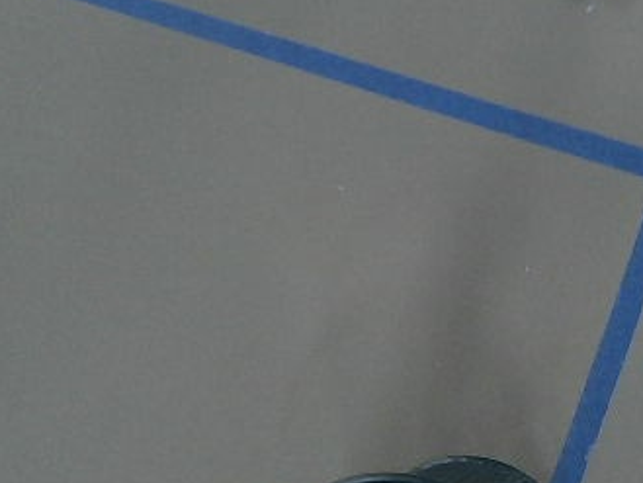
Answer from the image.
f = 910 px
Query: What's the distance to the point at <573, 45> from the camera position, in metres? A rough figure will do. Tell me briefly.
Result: Roughly 0.34 meters from the viewpoint.
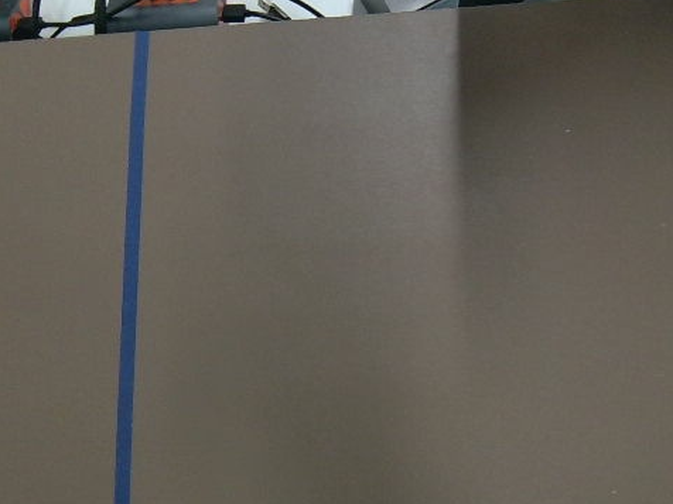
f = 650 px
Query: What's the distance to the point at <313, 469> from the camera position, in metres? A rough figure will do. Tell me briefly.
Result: Roughly 0.39 meters from the viewpoint.
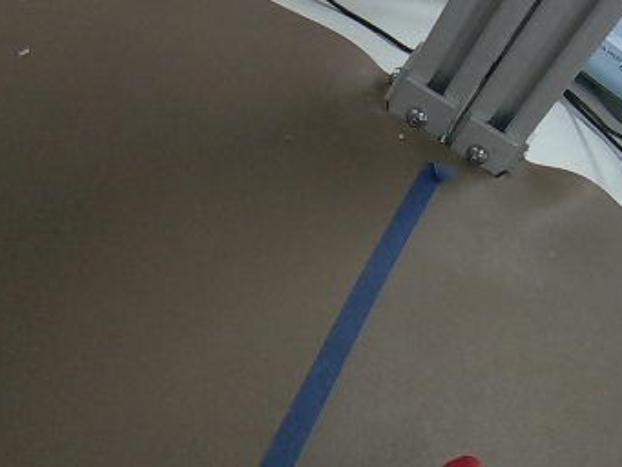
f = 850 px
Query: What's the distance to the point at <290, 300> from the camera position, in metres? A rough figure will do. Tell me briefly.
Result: Roughly 0.32 meters from the viewpoint.
